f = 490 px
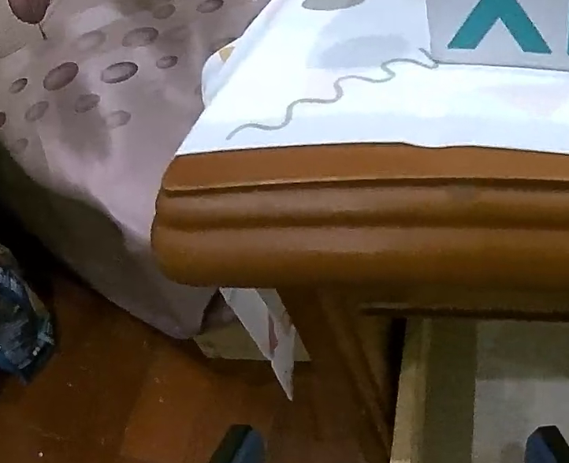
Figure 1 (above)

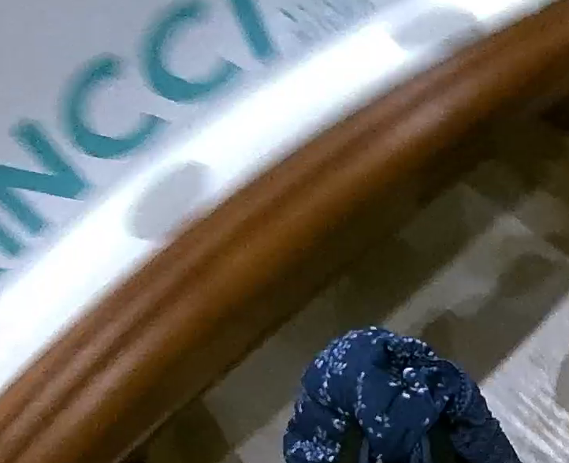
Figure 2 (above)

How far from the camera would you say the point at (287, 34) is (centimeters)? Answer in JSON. {"value_cm": 15.2}
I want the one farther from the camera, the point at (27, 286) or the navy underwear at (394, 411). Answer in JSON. {"value": "point at (27, 286)"}
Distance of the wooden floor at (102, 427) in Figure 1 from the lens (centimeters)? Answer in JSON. {"value_cm": 66.1}
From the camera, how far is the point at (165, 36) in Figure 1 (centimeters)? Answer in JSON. {"value_cm": 48.0}
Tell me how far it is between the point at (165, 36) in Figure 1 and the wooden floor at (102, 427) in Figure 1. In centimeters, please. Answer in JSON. {"value_cm": 54.2}
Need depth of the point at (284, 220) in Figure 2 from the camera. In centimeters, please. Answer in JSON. {"value_cm": 12.4}
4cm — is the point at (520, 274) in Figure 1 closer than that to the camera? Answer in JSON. {"value": false}
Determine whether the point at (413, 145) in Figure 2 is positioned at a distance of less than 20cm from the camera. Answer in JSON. {"value": true}
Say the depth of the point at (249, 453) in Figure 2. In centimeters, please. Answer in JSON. {"value_cm": 30.5}
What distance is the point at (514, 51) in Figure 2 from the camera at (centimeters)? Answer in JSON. {"value_cm": 13.2}
